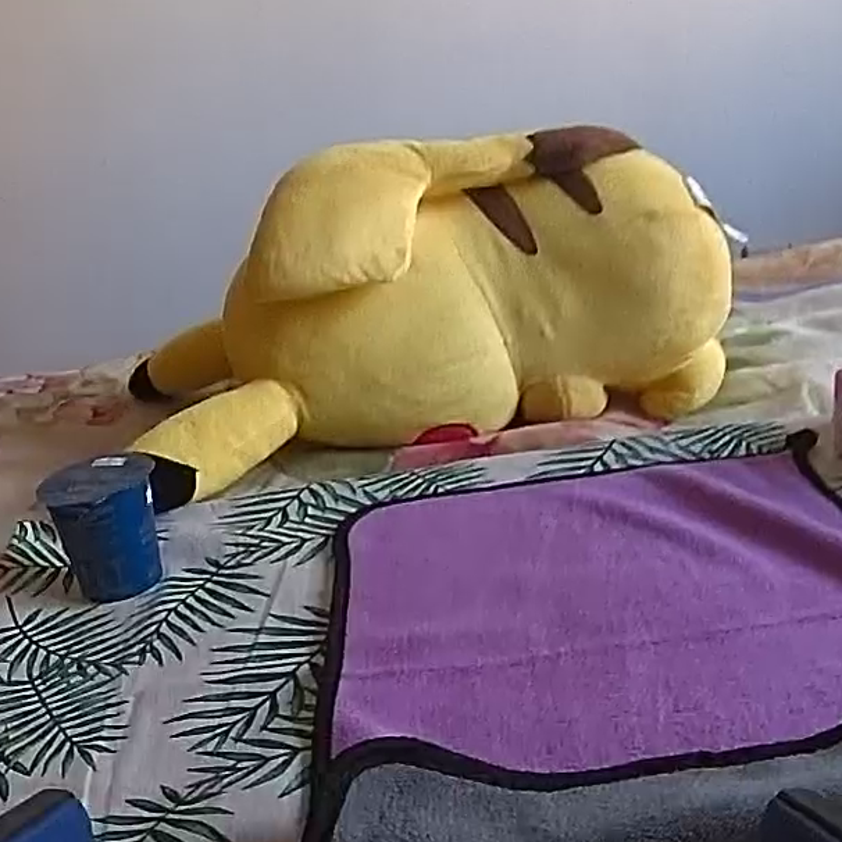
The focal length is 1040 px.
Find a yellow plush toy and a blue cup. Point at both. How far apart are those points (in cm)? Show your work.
Yellow plush toy: pixel (410, 289), depth ≈ 70.7 cm
Blue cup: pixel (102, 503), depth ≈ 53.1 cm
Gap in the image plane ≈ 22.5 cm
Depth gap = 70.7 - 53.1 = 17.6 cm
Distance = sqrt(gap in the image plane^2 + depth gap^2) = sqrt(22.5^2 + 17.6^2) = 28.6 cm
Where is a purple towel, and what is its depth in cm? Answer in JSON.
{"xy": [688, 609], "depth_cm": 46.8}
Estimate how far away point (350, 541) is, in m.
0.58
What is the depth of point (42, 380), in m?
1.01
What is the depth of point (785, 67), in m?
1.58
